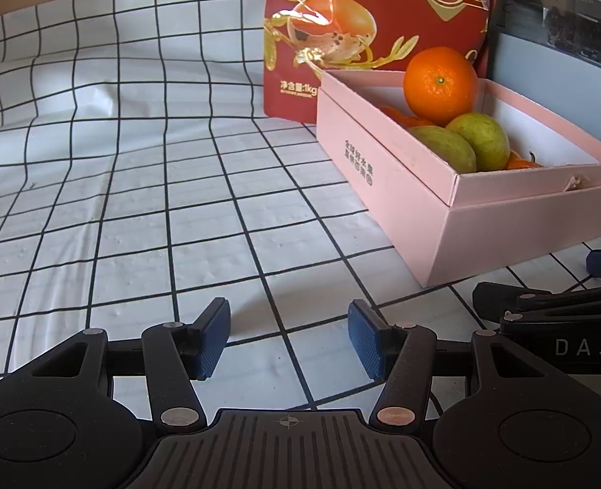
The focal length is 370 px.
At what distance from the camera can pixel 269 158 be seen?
0.302 m

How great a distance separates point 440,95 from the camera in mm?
256

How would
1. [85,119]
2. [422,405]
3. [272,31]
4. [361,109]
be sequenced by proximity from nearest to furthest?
1. [422,405]
2. [361,109]
3. [85,119]
4. [272,31]

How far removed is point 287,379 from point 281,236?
0.096 meters

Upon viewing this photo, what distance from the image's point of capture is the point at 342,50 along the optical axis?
31.2 centimetres

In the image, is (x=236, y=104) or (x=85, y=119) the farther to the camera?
(x=236, y=104)

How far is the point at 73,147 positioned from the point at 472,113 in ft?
1.136

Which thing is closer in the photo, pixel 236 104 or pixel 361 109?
pixel 361 109

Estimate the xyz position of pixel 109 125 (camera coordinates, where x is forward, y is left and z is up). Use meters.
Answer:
(0.297, 0.178, 0.109)

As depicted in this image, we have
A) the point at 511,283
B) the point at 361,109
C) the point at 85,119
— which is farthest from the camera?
the point at 85,119

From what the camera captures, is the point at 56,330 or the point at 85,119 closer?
the point at 56,330

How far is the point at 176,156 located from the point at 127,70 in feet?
0.367

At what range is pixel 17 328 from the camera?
15.1 cm

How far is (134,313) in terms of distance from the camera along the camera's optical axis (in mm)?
169

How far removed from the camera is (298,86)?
0.349 metres

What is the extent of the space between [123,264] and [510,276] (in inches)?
9.05

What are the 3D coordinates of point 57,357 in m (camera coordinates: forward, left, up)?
(0.073, 0.060, -0.029)

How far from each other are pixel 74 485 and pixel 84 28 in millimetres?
427

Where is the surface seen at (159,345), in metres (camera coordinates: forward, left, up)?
(0.088, 0.036, -0.027)

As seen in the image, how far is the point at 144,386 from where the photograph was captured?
0.447 ft

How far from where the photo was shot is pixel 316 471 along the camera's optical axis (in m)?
0.050

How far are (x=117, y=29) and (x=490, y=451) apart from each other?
442mm

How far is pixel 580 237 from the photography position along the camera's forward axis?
8.48 inches
